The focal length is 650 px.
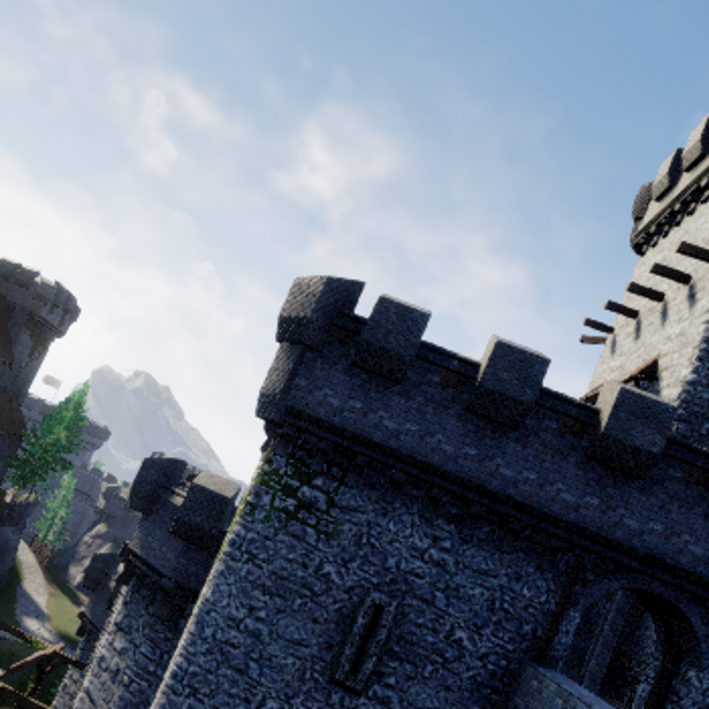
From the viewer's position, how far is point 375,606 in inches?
608

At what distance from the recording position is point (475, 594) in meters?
15.8

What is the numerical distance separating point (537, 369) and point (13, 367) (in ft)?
185

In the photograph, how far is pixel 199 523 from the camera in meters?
19.1

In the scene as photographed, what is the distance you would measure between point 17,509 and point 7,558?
19.9 feet

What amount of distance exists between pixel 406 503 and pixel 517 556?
9.61 feet

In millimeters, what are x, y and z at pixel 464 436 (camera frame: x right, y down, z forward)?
(2605, 2111, 16329)

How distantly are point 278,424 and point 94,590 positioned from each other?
2188cm

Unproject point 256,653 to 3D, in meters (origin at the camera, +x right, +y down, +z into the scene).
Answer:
(-2.44, 7.46, 15.15)

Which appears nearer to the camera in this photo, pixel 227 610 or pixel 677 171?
pixel 227 610

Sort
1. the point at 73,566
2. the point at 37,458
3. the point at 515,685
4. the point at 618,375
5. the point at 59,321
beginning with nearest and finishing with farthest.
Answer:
the point at 515,685, the point at 618,375, the point at 37,458, the point at 59,321, the point at 73,566

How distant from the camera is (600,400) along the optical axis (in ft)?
56.3

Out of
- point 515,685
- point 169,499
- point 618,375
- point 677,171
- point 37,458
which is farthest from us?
point 37,458

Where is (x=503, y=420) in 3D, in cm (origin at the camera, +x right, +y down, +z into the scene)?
(346, 169, 1617)

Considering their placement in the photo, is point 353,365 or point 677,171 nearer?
point 353,365

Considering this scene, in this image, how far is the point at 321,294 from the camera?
16.6 metres

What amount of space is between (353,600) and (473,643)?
9.85ft

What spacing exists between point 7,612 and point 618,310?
50.8m

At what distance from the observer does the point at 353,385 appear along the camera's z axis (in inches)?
651

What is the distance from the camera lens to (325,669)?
15.1 m

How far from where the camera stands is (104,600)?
3076 cm

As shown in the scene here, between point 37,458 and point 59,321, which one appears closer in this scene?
point 37,458

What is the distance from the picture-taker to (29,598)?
5546 cm
